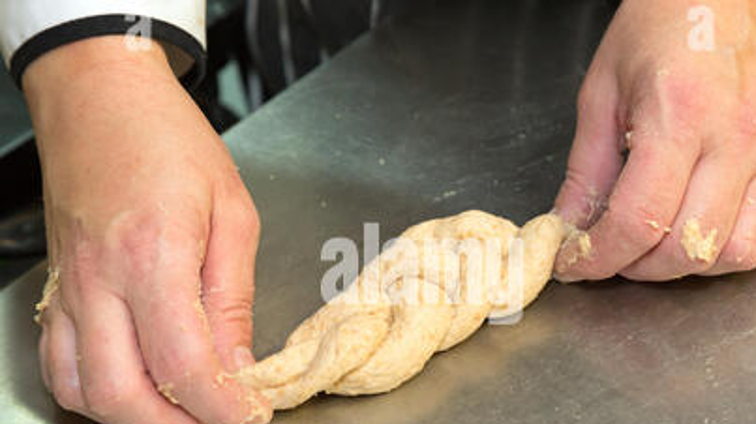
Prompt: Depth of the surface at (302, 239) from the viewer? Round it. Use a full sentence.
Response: In camera coordinates, the surface at (302, 239) has a depth of 74 centimetres.

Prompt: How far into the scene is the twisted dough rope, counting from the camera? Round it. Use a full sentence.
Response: The estimated depth of the twisted dough rope from the camera is 65 centimetres.

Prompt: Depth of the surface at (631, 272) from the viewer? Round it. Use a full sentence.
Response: Measured from the camera, the surface at (631, 272) is 68 centimetres away.

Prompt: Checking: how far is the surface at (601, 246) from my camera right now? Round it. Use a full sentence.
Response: The surface at (601, 246) lies at roughly 67 centimetres from the camera.

